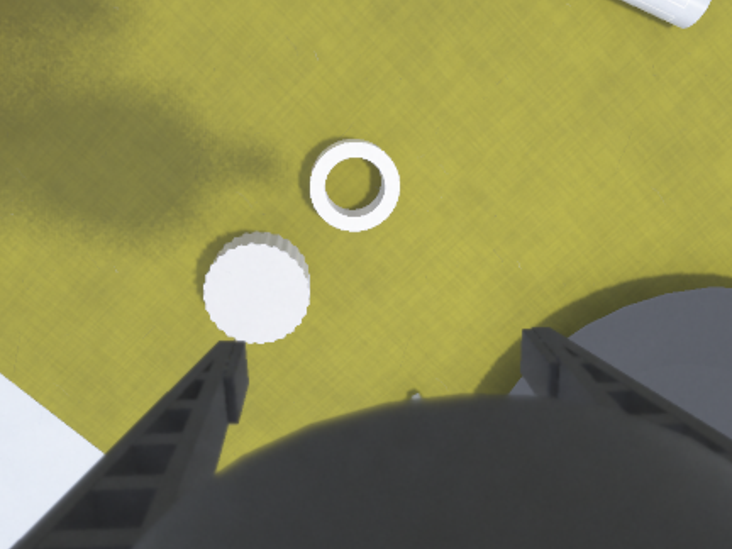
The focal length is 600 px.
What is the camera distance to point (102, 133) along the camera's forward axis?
314 mm

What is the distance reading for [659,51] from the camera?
0.326 metres

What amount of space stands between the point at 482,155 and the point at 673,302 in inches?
5.27

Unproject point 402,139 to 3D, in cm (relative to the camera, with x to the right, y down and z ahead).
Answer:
(1.9, -7.4, 32.9)

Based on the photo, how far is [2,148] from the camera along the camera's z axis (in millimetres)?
312

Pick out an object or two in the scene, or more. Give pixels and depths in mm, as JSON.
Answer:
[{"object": "cap", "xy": [258, 288], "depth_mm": 321}]

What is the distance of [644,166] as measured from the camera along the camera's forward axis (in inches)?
13.59

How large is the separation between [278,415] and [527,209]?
19.4 cm

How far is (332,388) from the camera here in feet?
1.223

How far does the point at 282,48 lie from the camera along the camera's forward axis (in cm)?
30.9

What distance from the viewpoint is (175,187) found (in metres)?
0.327

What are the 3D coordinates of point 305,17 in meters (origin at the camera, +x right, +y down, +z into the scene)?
(-0.031, -0.133, 0.305)

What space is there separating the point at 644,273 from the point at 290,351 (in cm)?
21.3

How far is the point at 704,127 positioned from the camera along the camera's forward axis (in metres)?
0.341
